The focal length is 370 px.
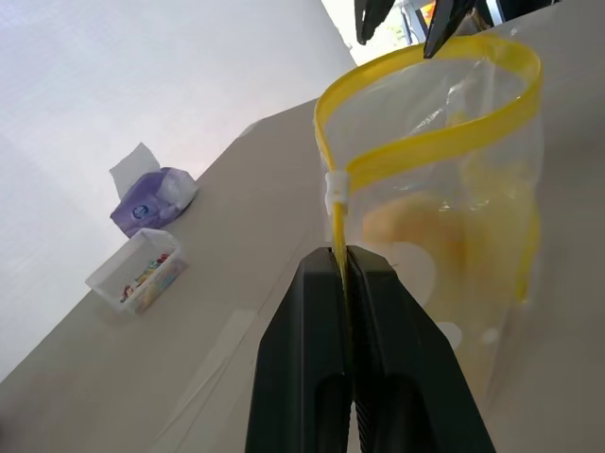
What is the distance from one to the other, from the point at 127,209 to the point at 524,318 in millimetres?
751

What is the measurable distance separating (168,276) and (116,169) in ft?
1.201

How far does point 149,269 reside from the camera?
61.0cm

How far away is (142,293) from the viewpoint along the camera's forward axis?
1.761 ft

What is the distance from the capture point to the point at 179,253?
22.33 inches

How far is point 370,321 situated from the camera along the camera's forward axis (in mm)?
67

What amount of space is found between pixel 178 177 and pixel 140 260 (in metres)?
0.241

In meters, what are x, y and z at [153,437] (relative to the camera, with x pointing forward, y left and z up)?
(0.325, 0.129, -0.179)

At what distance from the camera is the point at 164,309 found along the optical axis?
49.5 centimetres

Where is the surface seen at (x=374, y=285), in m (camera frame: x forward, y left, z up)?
(0.073, -0.014, -0.011)

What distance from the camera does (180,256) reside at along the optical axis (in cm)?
56.8

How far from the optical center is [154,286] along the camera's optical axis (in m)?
0.545

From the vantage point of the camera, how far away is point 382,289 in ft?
0.239

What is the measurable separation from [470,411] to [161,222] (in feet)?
2.614

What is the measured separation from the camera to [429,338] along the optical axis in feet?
0.214

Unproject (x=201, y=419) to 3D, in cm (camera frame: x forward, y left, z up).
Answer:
(30.8, 8.3, -15.5)
